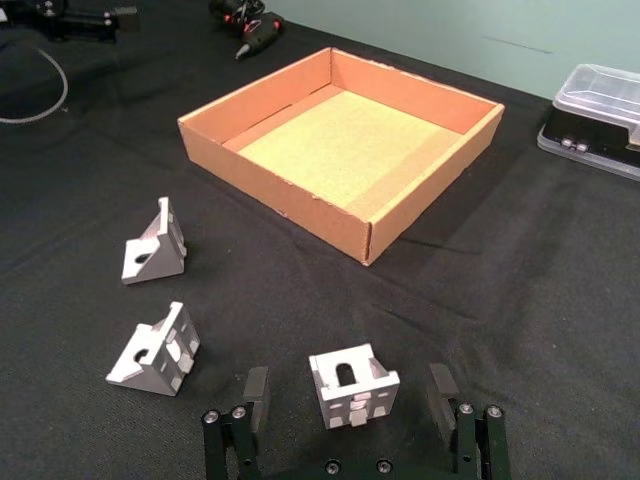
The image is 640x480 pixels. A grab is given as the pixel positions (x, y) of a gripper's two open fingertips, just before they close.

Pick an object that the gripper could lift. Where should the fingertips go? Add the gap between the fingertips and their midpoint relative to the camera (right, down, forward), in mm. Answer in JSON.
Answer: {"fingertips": [[112, 333], [223, 376]], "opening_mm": 72, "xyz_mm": [-84, 62, 214]}

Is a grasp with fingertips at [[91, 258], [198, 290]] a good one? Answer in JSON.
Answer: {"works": false, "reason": "slips"}

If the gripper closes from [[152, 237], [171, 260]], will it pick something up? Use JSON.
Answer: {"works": false, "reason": "too_narrow"}

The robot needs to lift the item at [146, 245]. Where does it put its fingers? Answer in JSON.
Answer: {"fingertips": [[141, 223], [185, 277]]}

